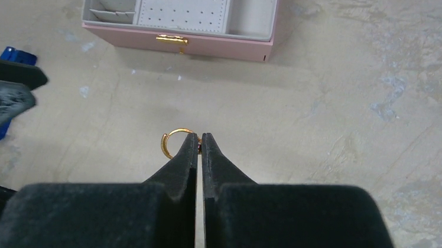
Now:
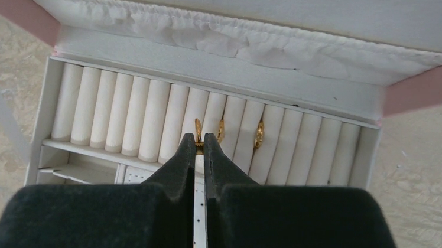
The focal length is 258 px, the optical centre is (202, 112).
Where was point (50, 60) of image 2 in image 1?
out of view
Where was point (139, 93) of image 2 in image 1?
out of view
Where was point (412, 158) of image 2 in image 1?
out of view
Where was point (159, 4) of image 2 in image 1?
out of view
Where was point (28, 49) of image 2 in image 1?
out of view
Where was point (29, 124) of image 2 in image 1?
out of view
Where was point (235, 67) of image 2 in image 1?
out of view
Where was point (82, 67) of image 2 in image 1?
out of view
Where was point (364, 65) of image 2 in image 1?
out of view
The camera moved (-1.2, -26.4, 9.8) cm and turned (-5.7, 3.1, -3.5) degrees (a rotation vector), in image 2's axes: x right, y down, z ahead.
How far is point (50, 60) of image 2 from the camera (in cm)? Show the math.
Match in image 1: out of view, so can't triangulate
Depth ≈ 17.6 cm
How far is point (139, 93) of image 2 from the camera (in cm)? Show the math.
Match in image 1: out of view, so can't triangulate
Depth ≈ 18.6 cm
